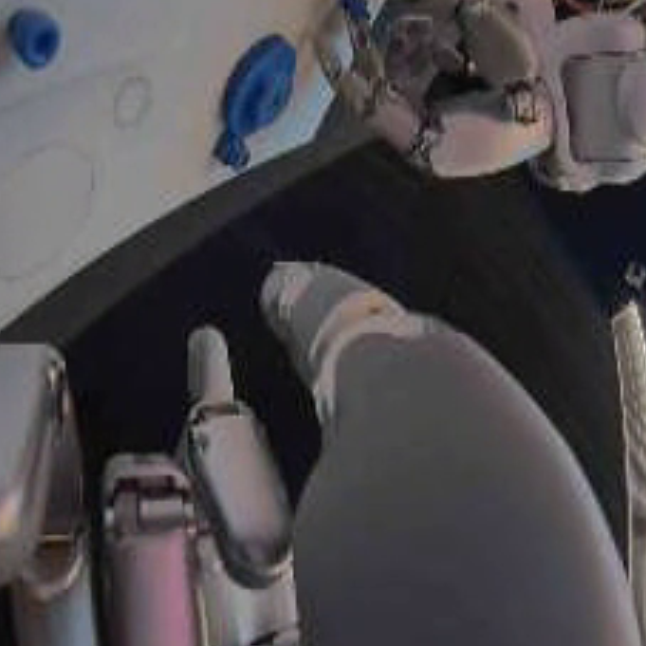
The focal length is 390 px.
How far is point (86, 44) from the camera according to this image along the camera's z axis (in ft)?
0.401

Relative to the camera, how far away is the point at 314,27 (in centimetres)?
25.6

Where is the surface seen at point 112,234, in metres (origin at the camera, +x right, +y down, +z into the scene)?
(-0.130, -0.048, 0.218)

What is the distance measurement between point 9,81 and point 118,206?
108mm

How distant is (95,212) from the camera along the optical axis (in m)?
0.192

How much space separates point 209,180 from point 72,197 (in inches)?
4.96

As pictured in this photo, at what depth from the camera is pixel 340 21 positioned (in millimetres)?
277

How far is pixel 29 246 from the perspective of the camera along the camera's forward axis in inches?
6.26

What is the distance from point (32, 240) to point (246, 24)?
5.78 inches

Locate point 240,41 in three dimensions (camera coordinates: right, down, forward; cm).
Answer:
(-4.6, -13.3, 20.4)

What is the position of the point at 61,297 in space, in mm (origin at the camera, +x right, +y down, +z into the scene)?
(-174, -21, 223)

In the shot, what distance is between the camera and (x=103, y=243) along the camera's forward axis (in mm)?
216

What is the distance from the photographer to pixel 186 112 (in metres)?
0.208

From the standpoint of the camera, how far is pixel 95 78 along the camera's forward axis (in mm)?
137

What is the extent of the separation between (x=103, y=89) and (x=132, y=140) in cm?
3.9

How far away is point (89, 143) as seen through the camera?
0.518 ft
